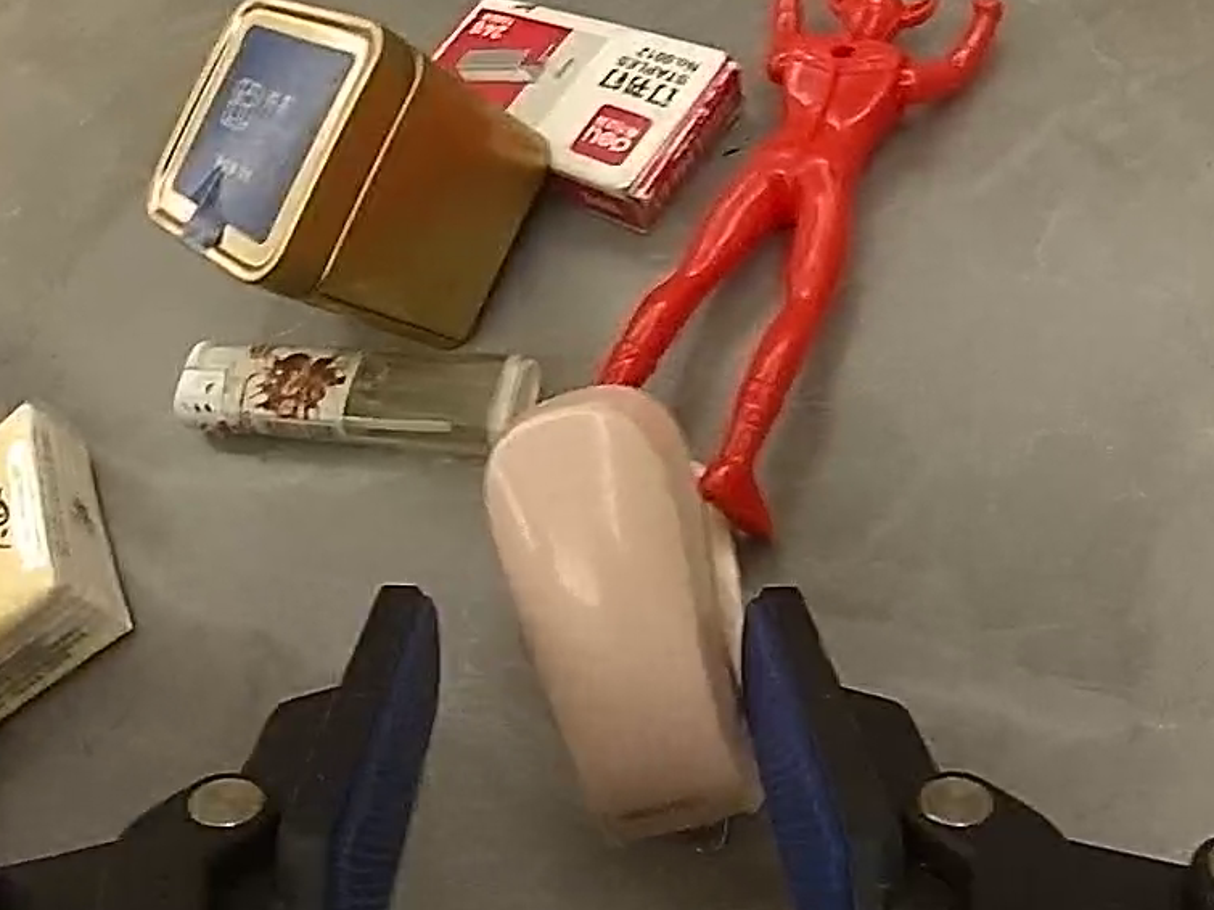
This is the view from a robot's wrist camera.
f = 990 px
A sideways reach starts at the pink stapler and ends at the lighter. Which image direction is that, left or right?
Left.
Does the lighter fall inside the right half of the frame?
No.
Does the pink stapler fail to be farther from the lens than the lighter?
Yes.
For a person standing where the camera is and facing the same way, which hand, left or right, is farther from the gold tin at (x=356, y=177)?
Right.
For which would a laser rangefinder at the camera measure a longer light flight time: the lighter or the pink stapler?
The lighter.
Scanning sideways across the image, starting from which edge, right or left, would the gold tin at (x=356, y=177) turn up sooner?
Left.
